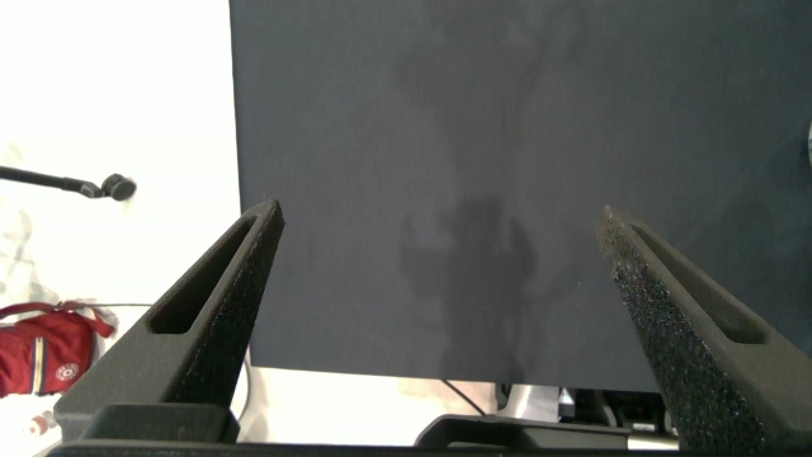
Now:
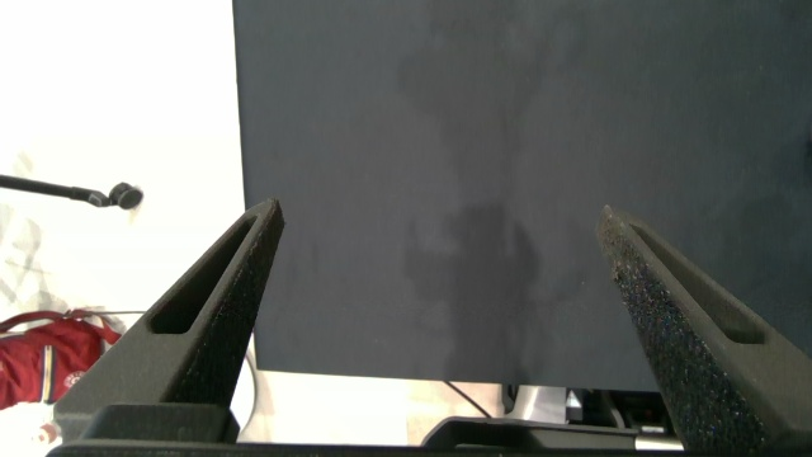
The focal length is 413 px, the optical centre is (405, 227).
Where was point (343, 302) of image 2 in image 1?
[338, 299]
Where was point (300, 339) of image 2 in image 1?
[294, 335]
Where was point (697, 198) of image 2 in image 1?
[694, 199]
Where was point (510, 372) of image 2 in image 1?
[505, 371]
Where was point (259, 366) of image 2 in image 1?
[253, 362]
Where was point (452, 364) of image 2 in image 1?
[447, 363]
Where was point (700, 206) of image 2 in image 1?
[698, 207]
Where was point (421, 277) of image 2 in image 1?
[418, 274]
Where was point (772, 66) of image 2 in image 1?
[772, 68]
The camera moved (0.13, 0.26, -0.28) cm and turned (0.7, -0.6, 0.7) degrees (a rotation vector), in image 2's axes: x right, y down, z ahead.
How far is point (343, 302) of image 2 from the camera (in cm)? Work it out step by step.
Same point in image 1: (338, 299)
Lens distortion: small
Without the rotation = (338, 299) rotated by (-0.7, 0.6, -0.7) degrees = (343, 305)
Parallax in y = 305 - 302 = 3 px, too small to triangulate
Depth ≈ 44.7 cm
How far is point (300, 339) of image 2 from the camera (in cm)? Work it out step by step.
Same point in image 1: (294, 335)
Lens distortion: small
Without the rotation = (294, 335) rotated by (-0.7, 0.6, -0.7) degrees = (300, 341)
Parallax in y = 341 - 339 = 2 px, too small to triangulate
Depth ≈ 45.8 cm
